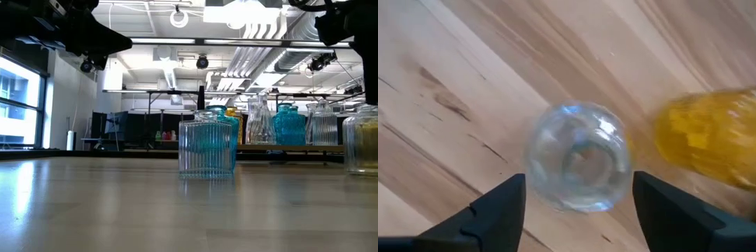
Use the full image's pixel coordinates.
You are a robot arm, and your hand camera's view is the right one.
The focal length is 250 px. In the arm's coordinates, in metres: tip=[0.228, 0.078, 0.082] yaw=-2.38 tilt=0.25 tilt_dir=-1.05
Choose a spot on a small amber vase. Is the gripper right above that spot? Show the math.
Small amber vase: at (726, 140)
Going straight down, the gripper lands at: (562, 149)
Gap right in the image ≈ 0.085 m
Gap up in the image ≈ 0.015 m
Image right, in the arm's axes = (cos(yaw), sin(yaw)) = (cos(-2.38), sin(-2.38)) = (-0.724, -0.690)
Image up, in the arm's axes = (-sin(yaw), cos(yaw)) = (0.690, -0.724)
Move = gap right × image right + gap up × image up = 0.085 × (-0.724, -0.690) + 0.015 × (0.690, -0.724) = (-0.051, -0.070) m
Target = tip + move = (0.228, 0.078) + (-0.051, -0.070) = (0.177, 0.008) m
Distance to move = √((-0.051)² + (-0.070)²) = 0.087 m
Lined up (within 0.02 m)? 0.087 ≥ 0.02, so no
